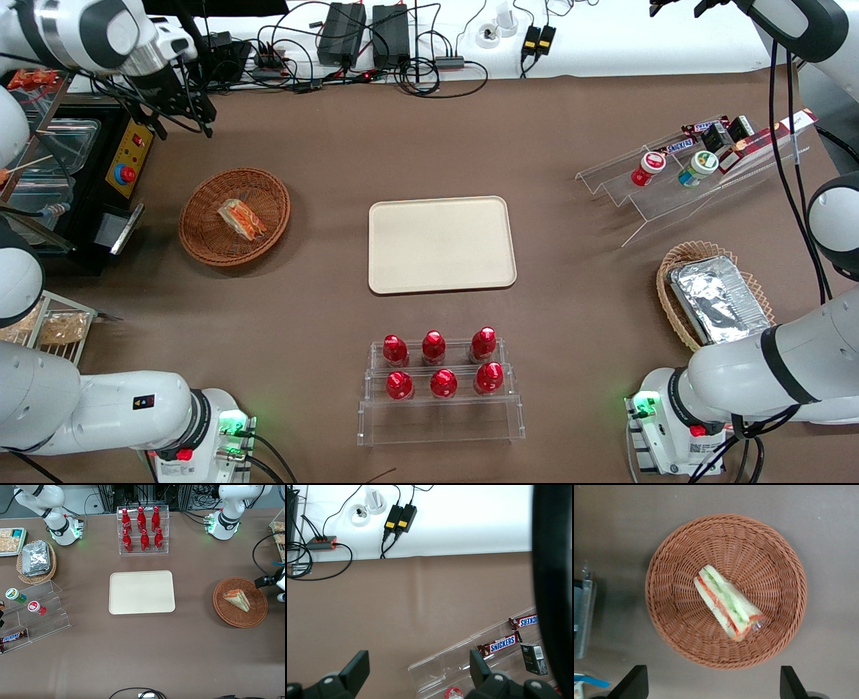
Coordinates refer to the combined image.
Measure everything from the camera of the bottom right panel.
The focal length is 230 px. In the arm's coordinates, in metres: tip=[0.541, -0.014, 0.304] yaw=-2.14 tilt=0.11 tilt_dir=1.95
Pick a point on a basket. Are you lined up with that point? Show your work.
Basket: at (778, 559)
Spot straight below the gripper: (733, 593)
Offset right in the image ≈ 0.079 m
Offset up in the image ≈ 0.052 m
Image right, in the arm's axes = (cos(yaw), sin(yaw)) = (cos(-2.14), sin(-2.14)) = (-0.539, -0.842)
Image up, in the arm's axes = (-sin(yaw), cos(yaw)) = (0.842, -0.539)
Move = offset right * image right + offset up * image up = 0.079 * (-0.539, -0.842) + 0.052 * (0.842, -0.539) = (0.001, -0.095) m
New position = tip + move = (0.541, -0.014) + (0.001, -0.095) = (0.542, -0.109) m
Distance to move = sqrt(0.001^2 + (-0.095)^2) = 0.095 m
Lined up (within 0.02 m)? 0.095 >= 0.02, so no
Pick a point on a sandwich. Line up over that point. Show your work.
Sandwich: at (727, 603)
Spot straight below the gripper: (733, 593)
Offset right in the image ≈ -0.009 m
Offset up in the image ≈ -0.013 m
Image right, in the arm's axes = (cos(yaw), sin(yaw)) = (cos(-2.14), sin(-2.14)) = (-0.539, -0.842)
Image up, in the arm's axes = (-sin(yaw), cos(yaw)) = (0.842, -0.539)
Move = offset right * image right + offset up * image up = -0.009 * (-0.539, -0.842) + (-0.013) * (0.842, -0.539) = (-0.006, 0.015) m
New position = tip + move = (0.541, -0.014) + (-0.006, 0.015) = (0.535, 0.001) m
Distance to move = sqrt((-0.006)^2 + 0.015^2) = 0.016 m
Lined up before the move (within 0.02 m)? 0.016 < 0.02, so yes
